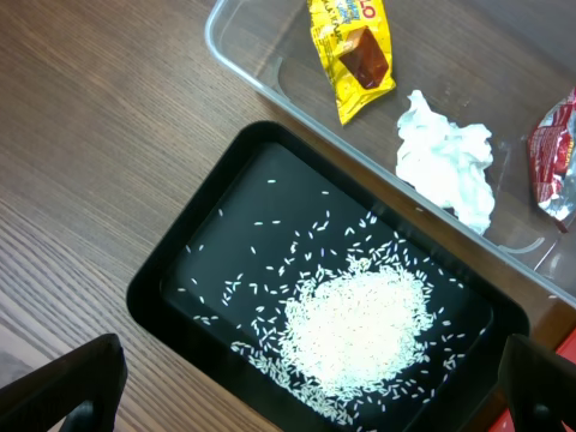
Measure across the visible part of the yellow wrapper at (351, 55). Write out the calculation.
Actual size ≈ 5.3 cm
Edges: (322, 63), (391, 46)
Size in pixels = √((391 - 322)² + (63 - 46)²) = 71 px
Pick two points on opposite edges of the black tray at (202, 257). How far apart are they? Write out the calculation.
Actual size ≈ 20.3 cm
Edges: (255, 409), (398, 216)
Size in pixels = √((398 - 255)² + (409 - 216)²) = 240 px
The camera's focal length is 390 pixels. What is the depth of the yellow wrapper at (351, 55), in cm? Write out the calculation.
Distance = focal length · actual size / size in pixels = 390 · 5.3 / 71 = 29.1 cm
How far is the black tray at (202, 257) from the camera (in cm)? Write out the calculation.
Distance = focal length · actual size / size in pixels = 390 · 20.3 / 240 = 33.0 cm
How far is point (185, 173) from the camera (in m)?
0.333
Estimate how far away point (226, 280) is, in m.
0.334
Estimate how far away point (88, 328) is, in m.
0.339
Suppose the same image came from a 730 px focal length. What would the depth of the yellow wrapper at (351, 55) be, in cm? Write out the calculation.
Distance = focal length · actual size / size in pixels = 730 · 5.3 / 71 = 54.5 cm
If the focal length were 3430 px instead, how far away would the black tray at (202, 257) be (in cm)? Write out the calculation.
Distance = focal length · actual size / size in pixels = 3430 · 20.3 / 240 = 290.1 cm
